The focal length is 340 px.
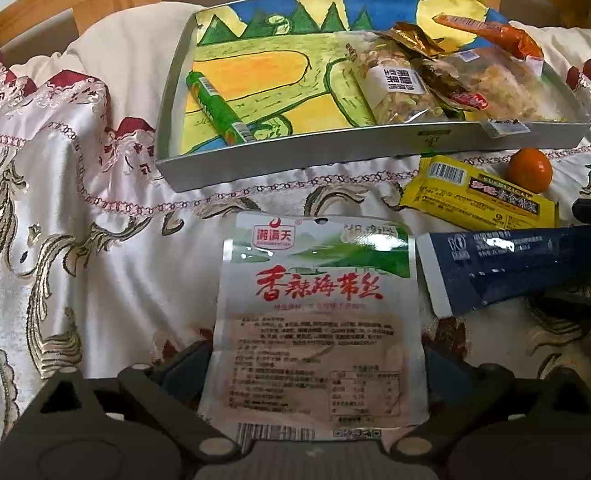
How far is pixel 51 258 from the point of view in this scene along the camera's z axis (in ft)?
0.50

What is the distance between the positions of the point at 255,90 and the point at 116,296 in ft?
0.66

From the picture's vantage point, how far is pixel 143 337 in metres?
0.14

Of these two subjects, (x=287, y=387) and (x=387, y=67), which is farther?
(x=387, y=67)

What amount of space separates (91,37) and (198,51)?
130mm

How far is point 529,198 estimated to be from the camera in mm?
182

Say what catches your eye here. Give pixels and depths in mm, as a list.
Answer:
- green tube [220, 108]: 242 mm
- embroidered satin cloth [41, 224]: 159 mm
- grey tray [305, 156]: 208 mm
- cushion [122, 47]: 268 mm

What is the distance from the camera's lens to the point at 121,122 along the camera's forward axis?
23.6 cm

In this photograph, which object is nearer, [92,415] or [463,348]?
[92,415]

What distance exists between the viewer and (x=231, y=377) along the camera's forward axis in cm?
12.9

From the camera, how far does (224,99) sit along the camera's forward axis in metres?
0.25

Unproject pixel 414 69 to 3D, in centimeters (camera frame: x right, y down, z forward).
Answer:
(9.1, -13.7, 22.9)

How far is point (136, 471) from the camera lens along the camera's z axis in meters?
0.05

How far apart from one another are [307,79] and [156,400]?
273 millimetres

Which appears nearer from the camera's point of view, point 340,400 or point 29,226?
point 340,400

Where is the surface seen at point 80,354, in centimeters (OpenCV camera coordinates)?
(-10.8, 5.4, 13.5)

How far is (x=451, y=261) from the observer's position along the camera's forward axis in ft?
0.51

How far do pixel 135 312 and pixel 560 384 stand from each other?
17.6cm
